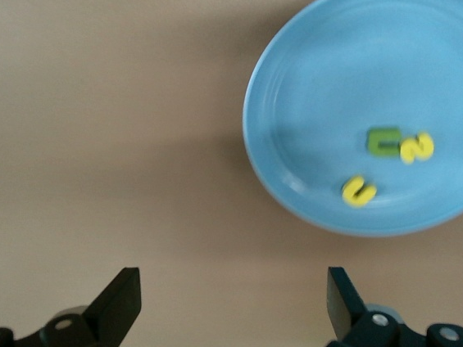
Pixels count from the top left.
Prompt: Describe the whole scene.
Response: A round blue plate sits on a plain beige surface, partly cut off at the edge of the view. On it are a few small letter-like pieces, one green and the others yellow. Two black gripper fingers reach in from the bottom of the picture.

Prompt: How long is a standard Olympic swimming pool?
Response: A standard Olympic swimming pool is 50 metres long.

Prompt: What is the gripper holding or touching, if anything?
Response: Nothing

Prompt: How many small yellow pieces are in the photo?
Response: Two

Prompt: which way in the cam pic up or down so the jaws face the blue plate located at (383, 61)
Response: Shift up, then it points at the blue plate located at (383, 61).

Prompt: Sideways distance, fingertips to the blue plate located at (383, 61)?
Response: 0.101 m right.

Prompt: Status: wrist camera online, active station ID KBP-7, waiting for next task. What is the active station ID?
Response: The active station ID is KBP-7.

